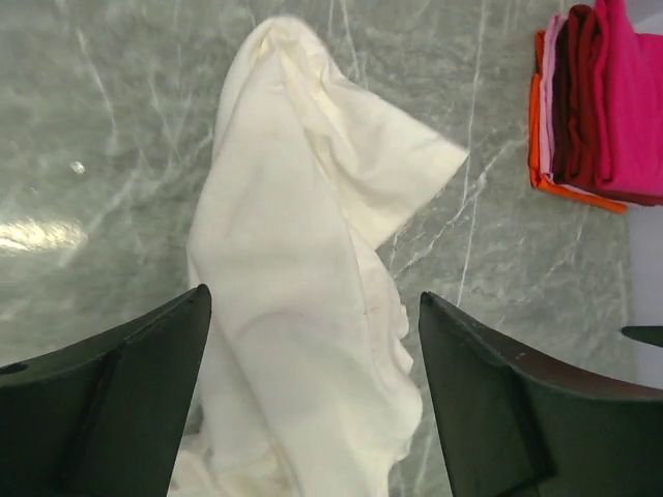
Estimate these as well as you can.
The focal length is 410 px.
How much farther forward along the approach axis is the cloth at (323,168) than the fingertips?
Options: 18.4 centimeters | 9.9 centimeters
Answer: 18.4 centimeters
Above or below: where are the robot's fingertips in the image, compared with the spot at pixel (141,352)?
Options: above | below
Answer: above
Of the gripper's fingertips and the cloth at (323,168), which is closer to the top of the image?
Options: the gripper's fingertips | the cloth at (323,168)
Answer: the cloth at (323,168)
